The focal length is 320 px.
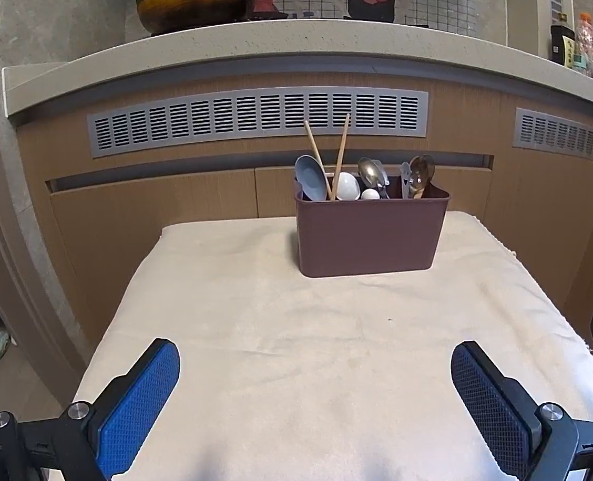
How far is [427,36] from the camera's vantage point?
0.400 metres

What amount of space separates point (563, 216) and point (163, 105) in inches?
34.39

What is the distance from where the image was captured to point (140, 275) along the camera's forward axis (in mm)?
419

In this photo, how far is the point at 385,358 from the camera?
11.02 inches

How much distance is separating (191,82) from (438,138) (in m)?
0.423

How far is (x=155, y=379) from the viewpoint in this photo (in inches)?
3.66

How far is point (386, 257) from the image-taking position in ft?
1.279

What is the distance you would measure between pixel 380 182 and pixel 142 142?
0.394 m

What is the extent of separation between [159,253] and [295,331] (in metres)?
0.267

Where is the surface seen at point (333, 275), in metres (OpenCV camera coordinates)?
(0.045, 0.044, 0.400)

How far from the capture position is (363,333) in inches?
12.25

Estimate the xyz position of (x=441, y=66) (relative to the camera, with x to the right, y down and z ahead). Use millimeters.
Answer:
(237, -291, 443)

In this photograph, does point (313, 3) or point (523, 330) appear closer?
point (523, 330)

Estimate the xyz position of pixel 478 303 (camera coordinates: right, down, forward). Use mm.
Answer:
(213, 74, 333)

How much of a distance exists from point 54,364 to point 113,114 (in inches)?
23.48

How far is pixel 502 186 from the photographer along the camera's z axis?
54.3 cm

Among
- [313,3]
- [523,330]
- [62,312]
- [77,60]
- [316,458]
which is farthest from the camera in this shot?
[313,3]

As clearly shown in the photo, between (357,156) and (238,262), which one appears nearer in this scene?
(238,262)

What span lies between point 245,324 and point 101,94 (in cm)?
45.9

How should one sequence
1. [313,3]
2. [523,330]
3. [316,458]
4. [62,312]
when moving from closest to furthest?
[316,458]
[523,330]
[62,312]
[313,3]

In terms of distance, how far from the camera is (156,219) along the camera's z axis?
1.833 feet

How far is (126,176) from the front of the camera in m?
0.525
